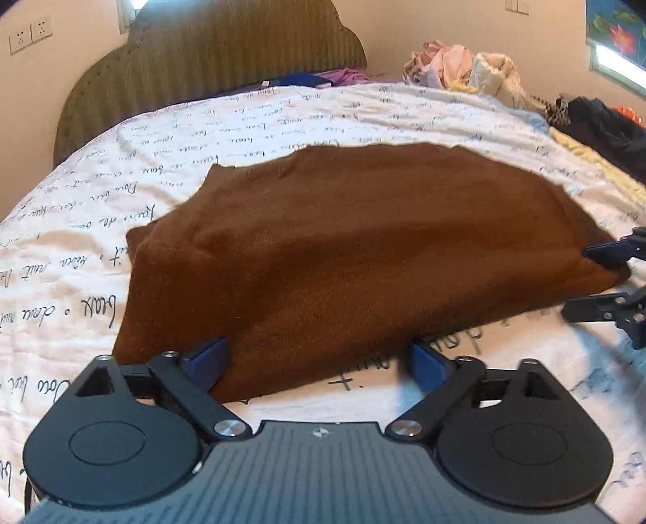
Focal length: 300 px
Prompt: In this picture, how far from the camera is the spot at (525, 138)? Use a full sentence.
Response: The spot at (525, 138) has a depth from the camera of 0.392m.

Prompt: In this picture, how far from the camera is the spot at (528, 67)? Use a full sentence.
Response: The spot at (528, 67) has a depth from the camera of 1.273m.

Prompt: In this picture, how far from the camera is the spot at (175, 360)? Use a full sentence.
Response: The spot at (175, 360) has a depth from the camera of 0.097m.

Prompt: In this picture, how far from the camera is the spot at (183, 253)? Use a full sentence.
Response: The spot at (183, 253) has a depth from the camera of 0.160m.

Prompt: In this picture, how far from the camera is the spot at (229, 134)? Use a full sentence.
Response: The spot at (229, 134) has a depth from the camera of 0.452m.

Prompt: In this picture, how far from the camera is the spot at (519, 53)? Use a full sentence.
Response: The spot at (519, 53) has a depth from the camera of 1.255m.

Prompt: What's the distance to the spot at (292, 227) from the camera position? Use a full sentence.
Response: The spot at (292, 227) is at a depth of 0.194m.

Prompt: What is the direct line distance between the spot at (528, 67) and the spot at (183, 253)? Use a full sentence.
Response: In the real scene, the spot at (528, 67) and the spot at (183, 253) are separated by 2.298m, point to point.

